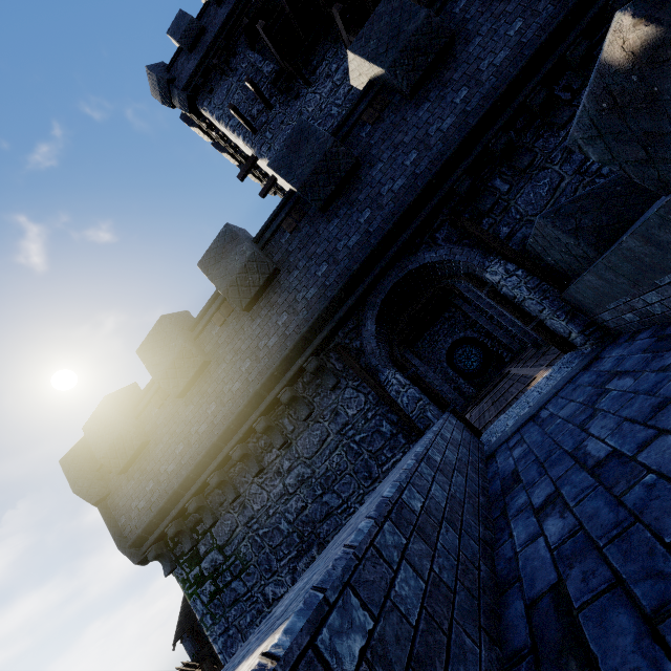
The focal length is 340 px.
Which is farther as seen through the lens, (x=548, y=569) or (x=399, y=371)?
(x=399, y=371)

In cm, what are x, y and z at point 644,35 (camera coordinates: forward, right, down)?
(204, 187, -182)

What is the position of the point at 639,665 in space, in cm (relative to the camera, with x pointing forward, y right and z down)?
(128, 116, 126)

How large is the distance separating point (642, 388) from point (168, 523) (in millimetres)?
10332

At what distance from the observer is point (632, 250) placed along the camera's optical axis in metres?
3.37

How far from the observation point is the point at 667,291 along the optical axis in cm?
356

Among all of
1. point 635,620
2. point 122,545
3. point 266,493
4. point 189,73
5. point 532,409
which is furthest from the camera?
point 189,73

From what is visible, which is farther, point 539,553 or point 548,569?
point 539,553

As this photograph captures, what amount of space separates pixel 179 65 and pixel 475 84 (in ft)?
57.1

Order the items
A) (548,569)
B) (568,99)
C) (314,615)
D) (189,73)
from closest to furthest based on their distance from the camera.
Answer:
1. (314,615)
2. (548,569)
3. (568,99)
4. (189,73)

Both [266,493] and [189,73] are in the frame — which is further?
[189,73]

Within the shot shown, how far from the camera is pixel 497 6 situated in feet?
22.0

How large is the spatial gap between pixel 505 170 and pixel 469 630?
7.54 m

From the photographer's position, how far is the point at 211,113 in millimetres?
16766

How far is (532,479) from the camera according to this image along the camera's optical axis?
3.58m

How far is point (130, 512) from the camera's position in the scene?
30.7ft

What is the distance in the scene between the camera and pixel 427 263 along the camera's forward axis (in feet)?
23.7

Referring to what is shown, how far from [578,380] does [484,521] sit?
3.12 metres

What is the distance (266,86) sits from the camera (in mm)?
15430

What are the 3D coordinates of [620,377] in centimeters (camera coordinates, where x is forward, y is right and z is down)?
(391, 332, 50)

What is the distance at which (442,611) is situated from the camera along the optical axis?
1839mm

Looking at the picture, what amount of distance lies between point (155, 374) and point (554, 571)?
353 inches

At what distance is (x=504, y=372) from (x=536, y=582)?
19421 mm
